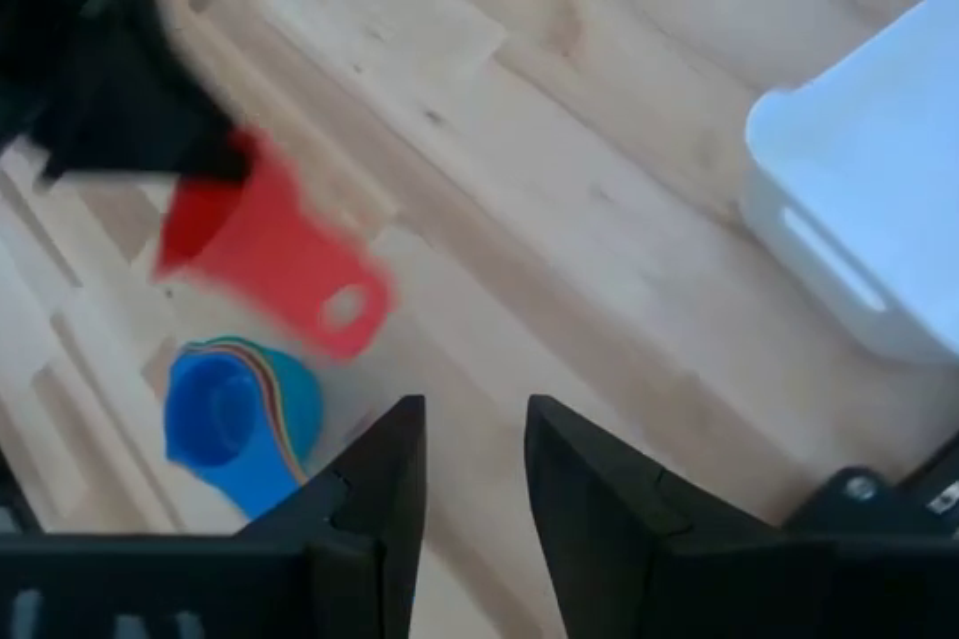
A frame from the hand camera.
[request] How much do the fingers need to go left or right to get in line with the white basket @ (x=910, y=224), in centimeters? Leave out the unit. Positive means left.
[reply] -22.8
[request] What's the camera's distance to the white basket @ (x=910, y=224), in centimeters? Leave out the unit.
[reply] 27.9
